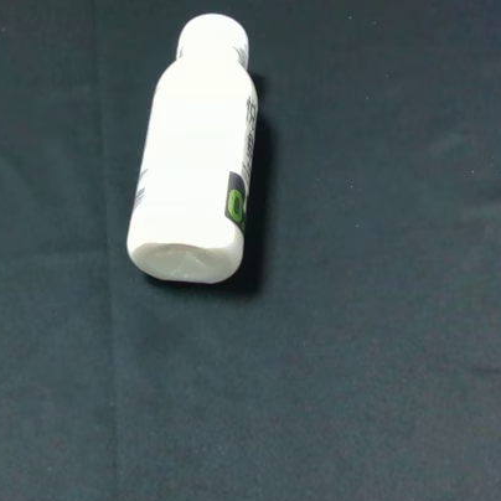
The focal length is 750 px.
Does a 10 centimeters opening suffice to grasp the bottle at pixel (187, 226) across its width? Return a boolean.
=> true
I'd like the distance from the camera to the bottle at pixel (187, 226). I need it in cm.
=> 35.6 centimeters
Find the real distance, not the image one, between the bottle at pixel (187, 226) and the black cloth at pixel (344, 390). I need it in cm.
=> 10.8 centimeters
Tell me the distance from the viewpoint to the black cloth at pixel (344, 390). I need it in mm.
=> 361 millimeters
